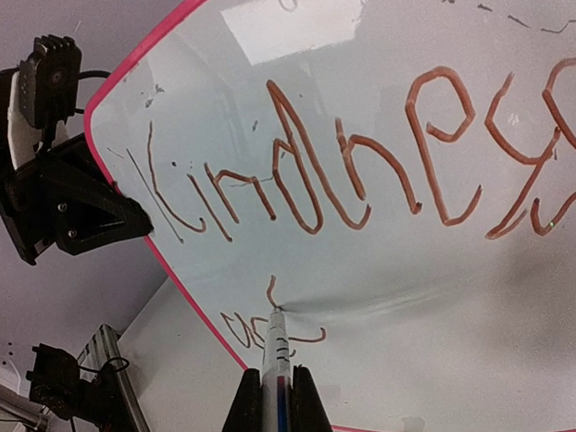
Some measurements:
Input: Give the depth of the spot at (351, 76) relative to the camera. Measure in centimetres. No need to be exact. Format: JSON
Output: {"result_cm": 9}
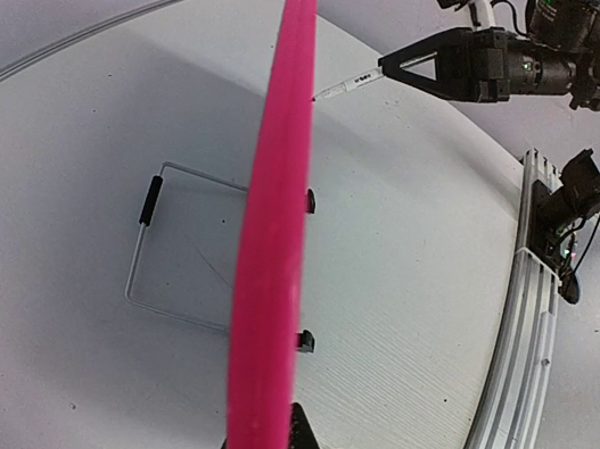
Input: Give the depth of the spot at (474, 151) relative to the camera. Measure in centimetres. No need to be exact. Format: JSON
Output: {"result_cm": 65}
